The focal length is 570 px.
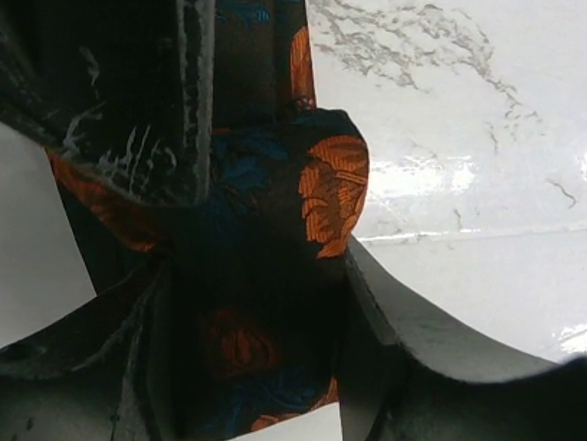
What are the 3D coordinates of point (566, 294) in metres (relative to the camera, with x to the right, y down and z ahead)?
(0.092, 0.025, 0.197)

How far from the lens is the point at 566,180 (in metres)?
0.182

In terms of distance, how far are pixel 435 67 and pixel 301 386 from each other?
96mm

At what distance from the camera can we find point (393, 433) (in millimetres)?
73

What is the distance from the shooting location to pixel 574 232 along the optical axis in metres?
0.189

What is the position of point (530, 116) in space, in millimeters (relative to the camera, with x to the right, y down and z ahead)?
(71, -32, 172)

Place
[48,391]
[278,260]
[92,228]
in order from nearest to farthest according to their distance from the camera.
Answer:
[48,391], [278,260], [92,228]

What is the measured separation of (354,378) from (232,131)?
0.173ft

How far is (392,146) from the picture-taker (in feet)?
0.547

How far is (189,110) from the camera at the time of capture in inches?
3.00

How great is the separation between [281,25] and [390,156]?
2.16 inches

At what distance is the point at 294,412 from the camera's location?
0.409ft

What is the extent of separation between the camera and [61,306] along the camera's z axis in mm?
165

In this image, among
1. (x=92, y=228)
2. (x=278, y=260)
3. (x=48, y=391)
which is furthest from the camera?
(x=92, y=228)

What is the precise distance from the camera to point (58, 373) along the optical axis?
0.208ft

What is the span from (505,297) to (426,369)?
139mm

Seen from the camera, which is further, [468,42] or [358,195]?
[468,42]

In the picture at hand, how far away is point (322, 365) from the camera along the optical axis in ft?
0.401

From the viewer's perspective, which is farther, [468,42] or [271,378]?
[468,42]

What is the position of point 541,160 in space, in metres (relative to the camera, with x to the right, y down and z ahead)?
(0.077, -0.019, 0.178)

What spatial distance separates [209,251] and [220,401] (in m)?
0.033

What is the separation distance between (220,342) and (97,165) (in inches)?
1.92

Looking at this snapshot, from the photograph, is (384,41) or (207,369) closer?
(207,369)
